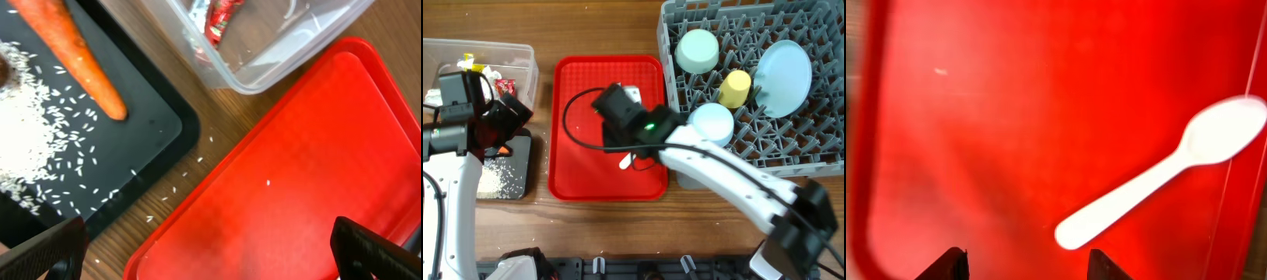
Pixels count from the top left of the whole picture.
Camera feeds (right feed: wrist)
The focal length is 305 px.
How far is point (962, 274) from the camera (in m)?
0.093
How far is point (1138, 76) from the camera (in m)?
0.213
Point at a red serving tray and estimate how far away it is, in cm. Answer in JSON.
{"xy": [961, 123], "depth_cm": 24.6}
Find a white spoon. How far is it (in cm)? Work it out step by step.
Position in the image: (1167, 174)
Endpoints: (1059, 246), (1264, 100)
Span in pixels = √((1264 − 1059)² + (246 − 100)²) = 252 px
Real span ≈ 16.7 cm
Distance = focal length × real span ÷ span in pixels = 305 × 16.7 ÷ 252 = 20.2 cm
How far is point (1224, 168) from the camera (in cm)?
20.3
